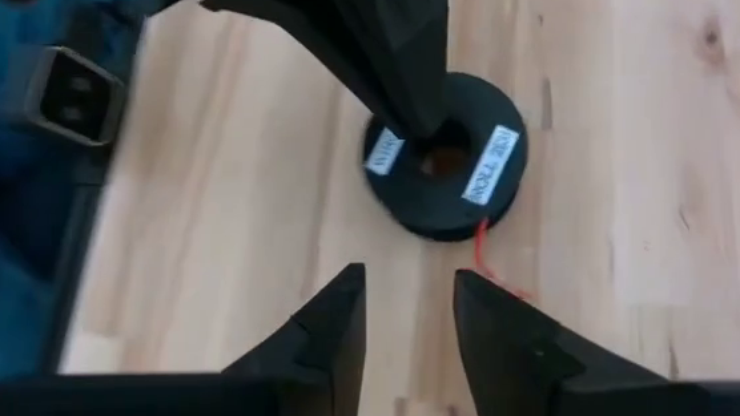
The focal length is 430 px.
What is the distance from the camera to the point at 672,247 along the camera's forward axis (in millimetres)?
176

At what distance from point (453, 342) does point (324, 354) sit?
0.454 feet

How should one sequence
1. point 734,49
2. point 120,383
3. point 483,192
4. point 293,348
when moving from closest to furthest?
point 120,383, point 293,348, point 483,192, point 734,49

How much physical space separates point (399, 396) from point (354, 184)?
10.1 centimetres

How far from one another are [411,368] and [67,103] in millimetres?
222

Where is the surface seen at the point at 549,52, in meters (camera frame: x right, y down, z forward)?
(0.087, -0.075, 0.208)

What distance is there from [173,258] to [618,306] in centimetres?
21.6

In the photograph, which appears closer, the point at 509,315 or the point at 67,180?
the point at 509,315

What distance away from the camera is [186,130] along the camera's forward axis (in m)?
0.250

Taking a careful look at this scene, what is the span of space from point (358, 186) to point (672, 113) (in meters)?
0.145

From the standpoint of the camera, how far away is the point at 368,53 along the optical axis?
12.5 centimetres

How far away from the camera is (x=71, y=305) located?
0.242 metres

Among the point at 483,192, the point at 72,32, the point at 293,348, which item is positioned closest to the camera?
the point at 293,348

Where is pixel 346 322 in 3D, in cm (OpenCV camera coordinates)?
(-0.4, 2.0, 7.4)

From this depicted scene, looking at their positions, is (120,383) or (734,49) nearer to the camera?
(120,383)

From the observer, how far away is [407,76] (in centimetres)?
12.9

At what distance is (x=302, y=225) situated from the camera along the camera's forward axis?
21.8 cm

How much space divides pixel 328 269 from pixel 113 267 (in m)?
0.127

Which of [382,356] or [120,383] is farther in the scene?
[382,356]

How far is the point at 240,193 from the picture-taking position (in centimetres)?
23.2

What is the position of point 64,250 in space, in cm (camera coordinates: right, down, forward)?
(-17.9, 2.5, 25.1)

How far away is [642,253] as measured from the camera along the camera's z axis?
17.8cm

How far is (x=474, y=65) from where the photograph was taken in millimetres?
216
